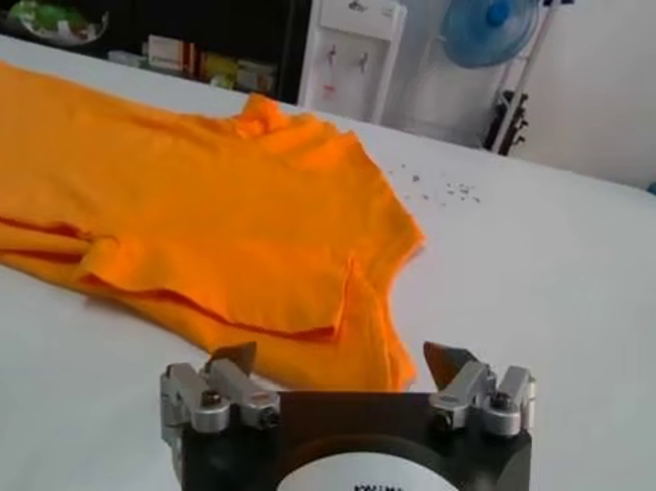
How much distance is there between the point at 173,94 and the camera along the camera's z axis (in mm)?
570

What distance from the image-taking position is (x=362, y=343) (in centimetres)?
27.0

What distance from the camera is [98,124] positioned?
0.45m

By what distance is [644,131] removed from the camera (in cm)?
179.7

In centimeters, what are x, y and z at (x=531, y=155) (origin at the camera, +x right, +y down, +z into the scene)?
(88.4, -39.3, 191.6)

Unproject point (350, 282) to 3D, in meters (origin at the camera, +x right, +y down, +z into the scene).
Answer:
(0.016, 0.026, 0.314)

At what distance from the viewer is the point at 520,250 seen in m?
0.41

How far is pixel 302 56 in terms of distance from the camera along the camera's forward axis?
1.56 metres

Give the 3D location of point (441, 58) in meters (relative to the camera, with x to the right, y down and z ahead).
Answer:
(0.451, -0.745, 1.743)

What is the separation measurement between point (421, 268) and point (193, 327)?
184 mm

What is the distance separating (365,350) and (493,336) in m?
0.10

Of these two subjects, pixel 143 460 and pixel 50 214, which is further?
pixel 50 214

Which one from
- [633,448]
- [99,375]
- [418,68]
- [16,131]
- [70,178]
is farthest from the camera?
[418,68]

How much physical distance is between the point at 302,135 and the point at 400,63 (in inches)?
55.09

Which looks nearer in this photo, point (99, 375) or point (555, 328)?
point (99, 375)

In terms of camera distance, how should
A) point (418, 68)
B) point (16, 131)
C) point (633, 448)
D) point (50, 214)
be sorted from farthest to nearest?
point (418, 68), point (16, 131), point (50, 214), point (633, 448)

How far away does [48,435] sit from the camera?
0.621ft

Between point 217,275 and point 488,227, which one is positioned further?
point 488,227

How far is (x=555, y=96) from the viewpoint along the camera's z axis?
69.73 inches

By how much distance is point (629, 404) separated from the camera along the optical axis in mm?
272

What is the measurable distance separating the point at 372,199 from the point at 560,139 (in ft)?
5.80

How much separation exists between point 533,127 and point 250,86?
1.19 metres

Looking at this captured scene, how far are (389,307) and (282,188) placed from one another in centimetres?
16.6
